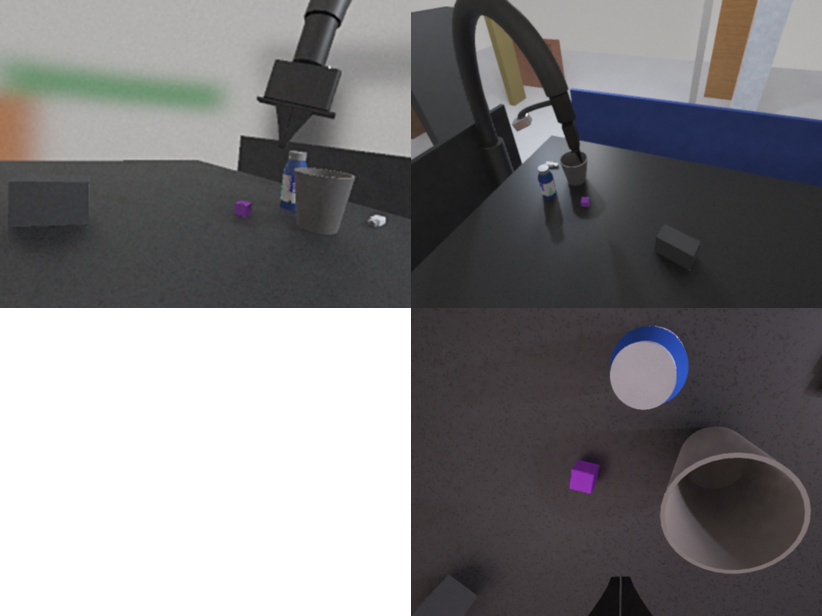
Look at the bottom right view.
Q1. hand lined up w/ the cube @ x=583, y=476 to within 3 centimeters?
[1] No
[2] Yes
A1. 1

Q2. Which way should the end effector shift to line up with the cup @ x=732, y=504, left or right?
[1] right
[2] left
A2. 1

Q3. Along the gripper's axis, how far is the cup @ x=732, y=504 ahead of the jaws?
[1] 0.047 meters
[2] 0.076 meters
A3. 2

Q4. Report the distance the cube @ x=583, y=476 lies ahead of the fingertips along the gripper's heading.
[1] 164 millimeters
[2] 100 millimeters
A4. 2

